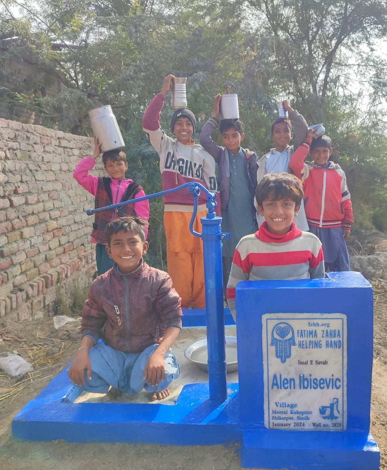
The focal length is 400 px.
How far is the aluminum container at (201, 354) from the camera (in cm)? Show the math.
Opposite edges: (183, 354), (237, 354)
Real size ≈ 36.4 cm
Apparent size = 237 - 183 = 54 px
Depth = focal length · real size / apparent size = 400 · 36.4 / 54 = 269.6 cm
